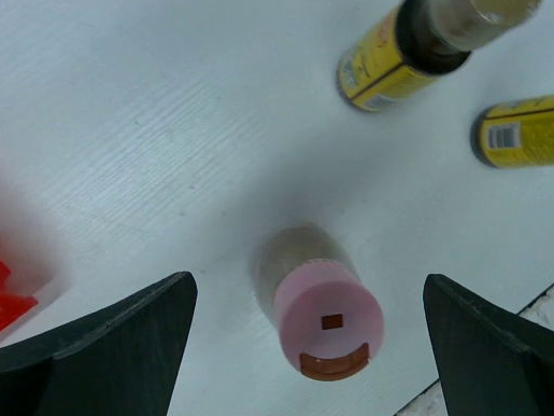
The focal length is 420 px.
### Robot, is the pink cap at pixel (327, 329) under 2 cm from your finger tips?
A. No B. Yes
A

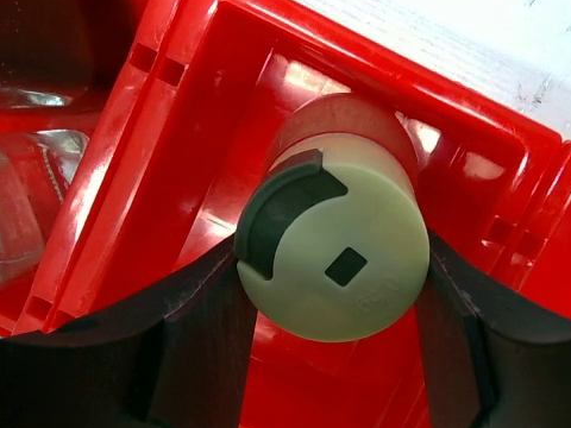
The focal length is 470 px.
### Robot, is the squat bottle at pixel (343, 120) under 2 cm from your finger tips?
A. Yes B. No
B

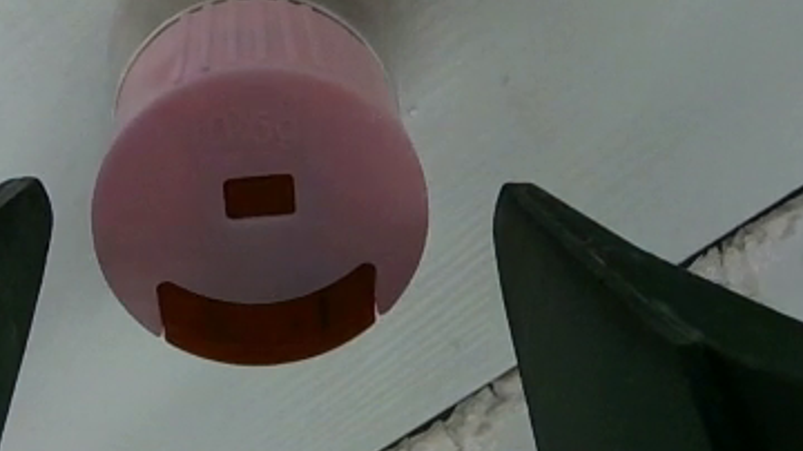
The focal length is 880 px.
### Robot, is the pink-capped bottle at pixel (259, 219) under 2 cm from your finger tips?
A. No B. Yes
A

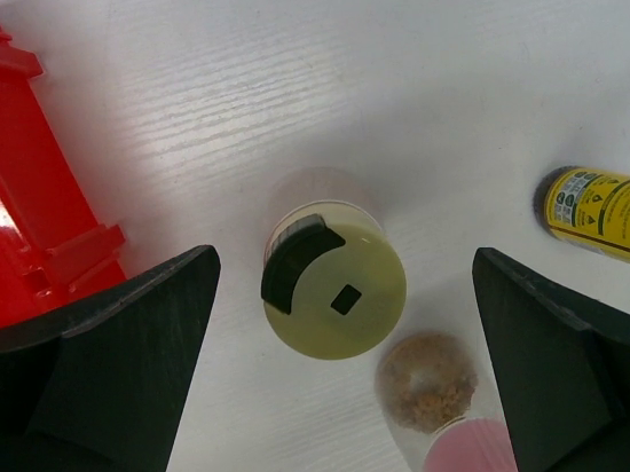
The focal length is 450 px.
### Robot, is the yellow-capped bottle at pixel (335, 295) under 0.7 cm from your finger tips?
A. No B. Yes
A

